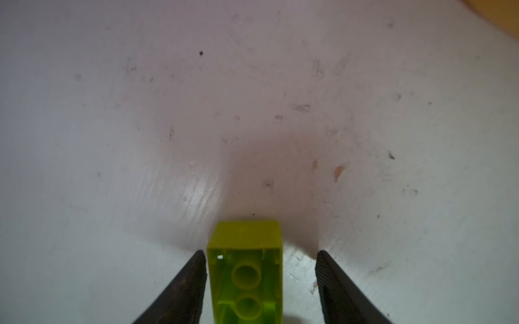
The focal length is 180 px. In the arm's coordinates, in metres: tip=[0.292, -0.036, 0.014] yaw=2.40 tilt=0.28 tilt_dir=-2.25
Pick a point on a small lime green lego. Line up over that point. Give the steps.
Small lime green lego: pixel (246, 244)
Going straight down, the gripper lands at: (259, 264)
Gap right in the image: about -0.006 m
Gap up in the image: about 0.019 m
Image right, in the arm's axes = (cos(yaw), sin(yaw)) = (cos(2.40), sin(2.40)) = (-0.737, 0.675)
Image up, in the arm's axes = (-sin(yaw), cos(yaw)) = (-0.675, -0.737)
Move = gap right * image right + gap up * image up = -0.006 * (-0.737, 0.675) + 0.019 * (-0.675, -0.737) = (-0.008, -0.018) m
Target = tip + move = (0.292, -0.036) + (-0.008, -0.018) = (0.284, -0.054) m
Length of the move = sqrt((-0.008)^2 + (-0.018)^2) = 0.01970 m
Lined up before the move (within 0.02 m)? 0.01970 < 0.02, so yes
